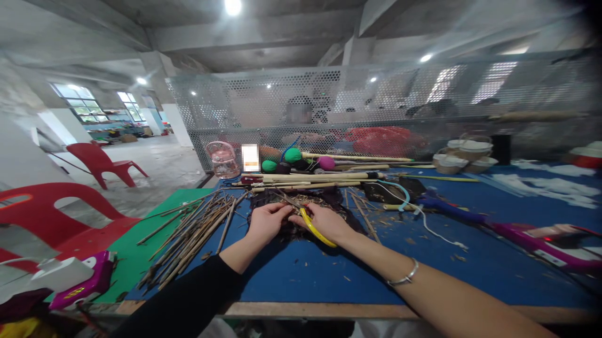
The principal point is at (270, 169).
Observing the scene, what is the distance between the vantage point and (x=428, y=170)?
634mm

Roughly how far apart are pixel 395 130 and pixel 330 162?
466 millimetres

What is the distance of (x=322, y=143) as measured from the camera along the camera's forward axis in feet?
3.184

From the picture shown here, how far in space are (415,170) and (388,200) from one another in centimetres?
36.0

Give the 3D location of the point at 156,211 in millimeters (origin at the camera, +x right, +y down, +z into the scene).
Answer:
(-382, 189, 493)

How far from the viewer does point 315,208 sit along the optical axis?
1.076 feet

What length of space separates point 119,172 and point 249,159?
2679mm

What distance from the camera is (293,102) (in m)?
1.129

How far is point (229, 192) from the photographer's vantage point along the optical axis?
1.758 ft

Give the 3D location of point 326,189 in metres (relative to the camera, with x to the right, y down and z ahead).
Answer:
(0.174, 0.088, 0.460)

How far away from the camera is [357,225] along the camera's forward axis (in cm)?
35.6

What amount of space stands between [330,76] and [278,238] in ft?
14.928

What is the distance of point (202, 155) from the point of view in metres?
0.709

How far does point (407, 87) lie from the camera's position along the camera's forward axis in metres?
4.839

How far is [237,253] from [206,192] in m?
0.383

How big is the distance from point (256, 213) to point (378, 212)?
1.098 ft

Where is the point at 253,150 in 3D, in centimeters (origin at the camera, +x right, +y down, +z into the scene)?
(-8.0, -10.9, 67.1)

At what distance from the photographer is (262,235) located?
0.869 ft
